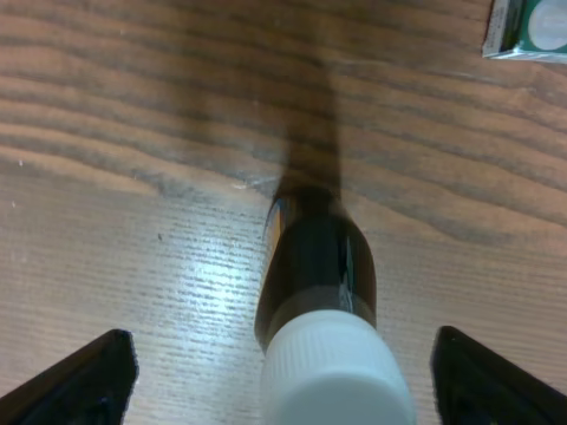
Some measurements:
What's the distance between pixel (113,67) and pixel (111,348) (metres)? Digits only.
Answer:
0.121
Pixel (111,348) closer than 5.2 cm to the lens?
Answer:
No.
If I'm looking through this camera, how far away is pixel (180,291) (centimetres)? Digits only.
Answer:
18.4
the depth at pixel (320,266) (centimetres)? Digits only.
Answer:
9.8
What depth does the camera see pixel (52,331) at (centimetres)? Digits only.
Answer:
18.8
